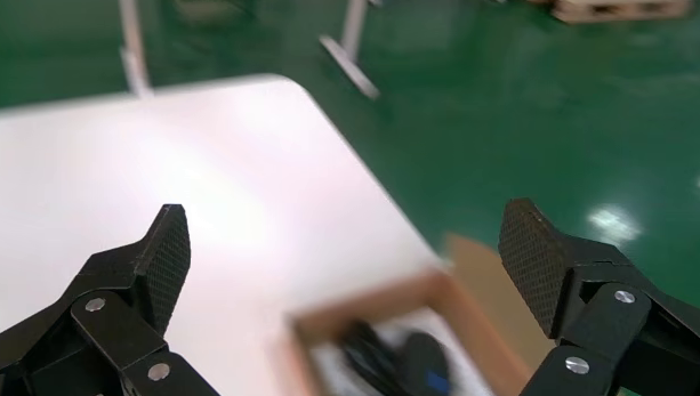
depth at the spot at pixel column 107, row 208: 566 mm
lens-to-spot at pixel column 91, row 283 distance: 104 mm
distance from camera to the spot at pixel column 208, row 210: 609 mm
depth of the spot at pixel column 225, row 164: 681 mm
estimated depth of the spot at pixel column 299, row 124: 806 mm
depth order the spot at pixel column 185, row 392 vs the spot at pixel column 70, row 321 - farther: The spot at pixel column 70, row 321
